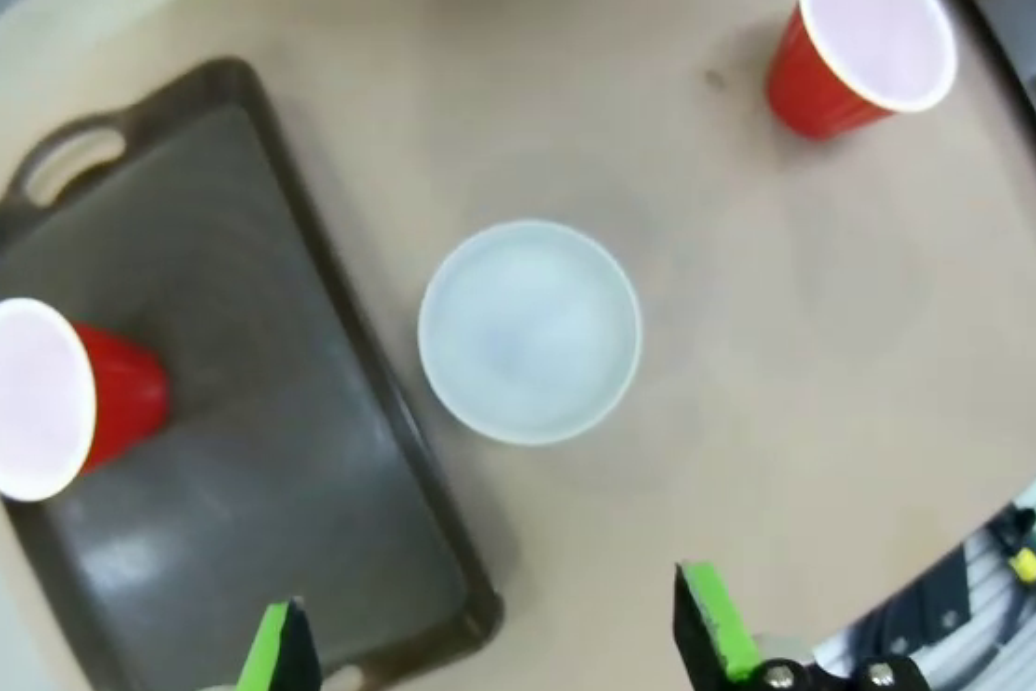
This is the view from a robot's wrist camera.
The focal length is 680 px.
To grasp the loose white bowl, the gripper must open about four inches.
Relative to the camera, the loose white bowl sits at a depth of fifteen inches.
